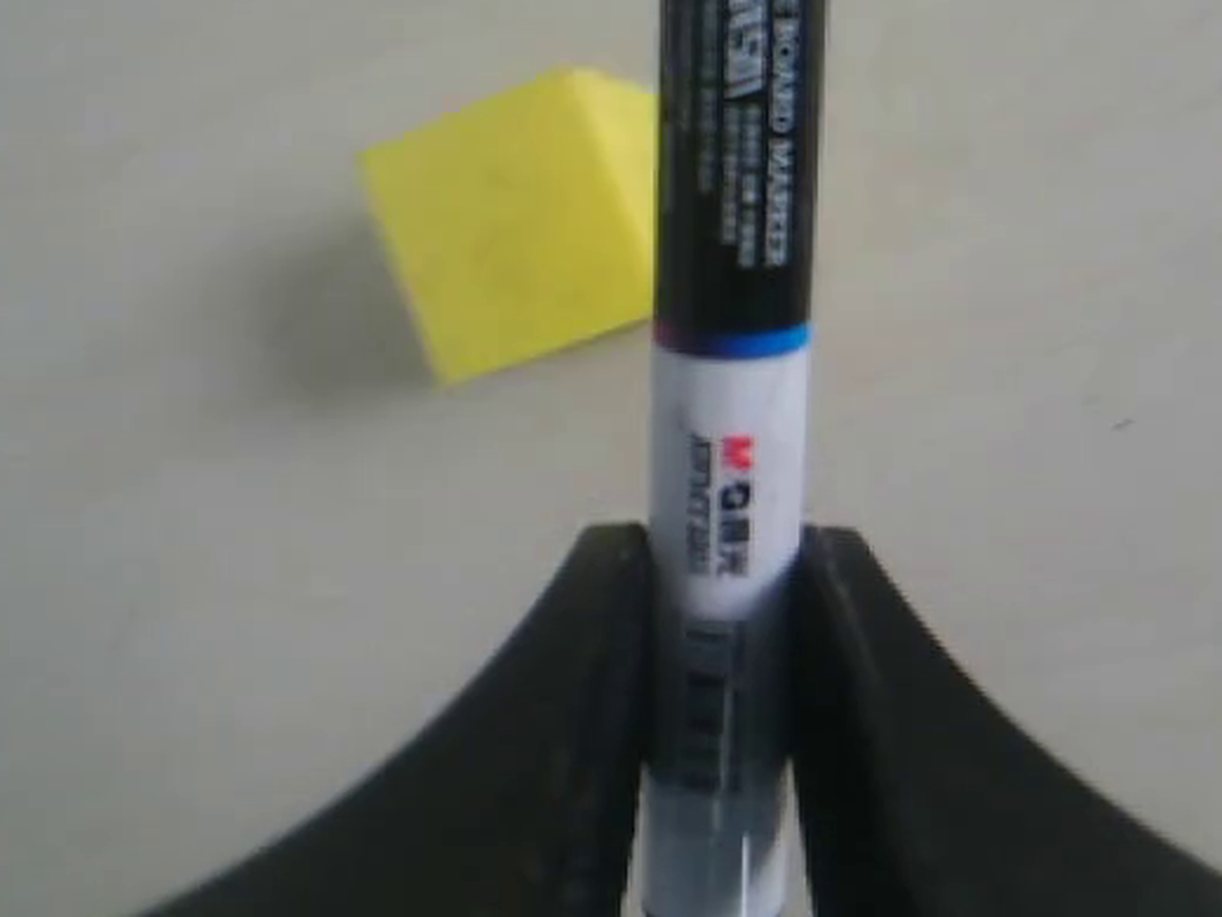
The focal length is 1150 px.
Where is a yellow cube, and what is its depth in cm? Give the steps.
Position in the image: (513, 205)
Edges: (493, 98), (578, 340)
Size in the image = sqrt((578 - 493)**2 + (340 - 98)**2) = 256 px
Actual size ~ 5.9 cm
Depth = focal length * actual size / size in the image = 1150 * 5.9 / 256 = 26.5 cm
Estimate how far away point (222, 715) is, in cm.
36.9
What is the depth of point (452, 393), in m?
0.34
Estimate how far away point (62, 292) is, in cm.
37.0
